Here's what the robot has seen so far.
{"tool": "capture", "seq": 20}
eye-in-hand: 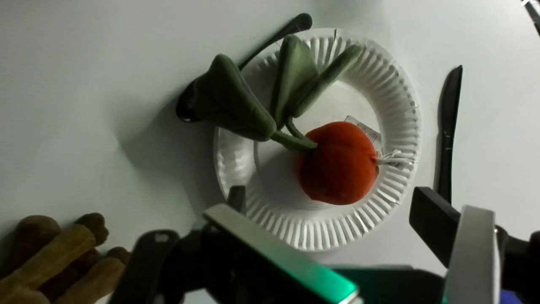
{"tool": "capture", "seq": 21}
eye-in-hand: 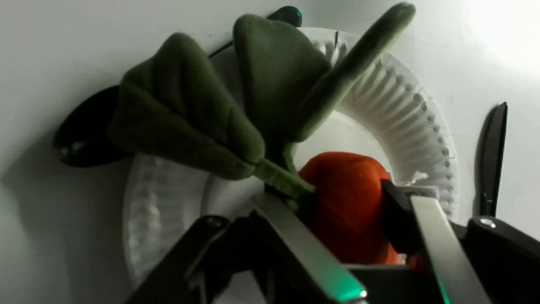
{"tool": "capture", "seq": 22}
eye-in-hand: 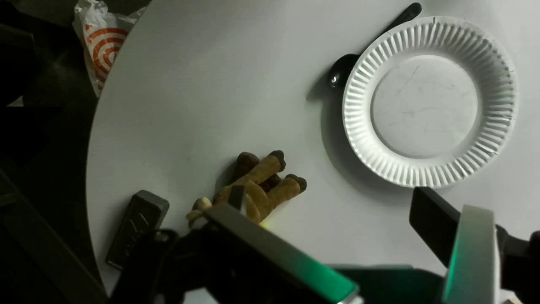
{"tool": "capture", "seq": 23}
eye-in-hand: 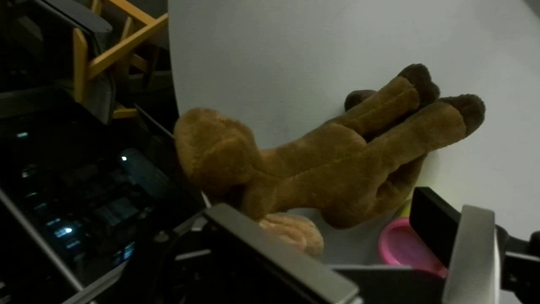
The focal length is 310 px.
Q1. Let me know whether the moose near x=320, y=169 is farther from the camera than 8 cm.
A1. yes

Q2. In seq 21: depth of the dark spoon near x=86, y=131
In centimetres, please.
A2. I'd say 15.4 cm.

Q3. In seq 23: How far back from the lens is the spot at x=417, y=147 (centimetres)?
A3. Approximately 18.9 cm.

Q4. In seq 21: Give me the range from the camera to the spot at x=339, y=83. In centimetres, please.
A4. The spot at x=339, y=83 sits about 13.3 cm away.

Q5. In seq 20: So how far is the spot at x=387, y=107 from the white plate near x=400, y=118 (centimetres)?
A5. About 1.9 cm.

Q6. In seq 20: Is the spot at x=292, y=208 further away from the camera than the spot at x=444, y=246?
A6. yes

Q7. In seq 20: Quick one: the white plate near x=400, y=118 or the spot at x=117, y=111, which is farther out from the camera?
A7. The white plate near x=400, y=118 is the farther one.

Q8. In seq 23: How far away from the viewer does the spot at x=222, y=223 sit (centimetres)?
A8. Estimated at 11.2 cm.

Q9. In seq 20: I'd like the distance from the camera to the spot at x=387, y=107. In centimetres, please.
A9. Somewhere near 32.5 cm.

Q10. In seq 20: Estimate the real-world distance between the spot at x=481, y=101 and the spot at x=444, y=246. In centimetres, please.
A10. About 30.2 cm, straight-line.

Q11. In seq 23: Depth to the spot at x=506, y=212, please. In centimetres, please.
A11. About 23.8 cm.

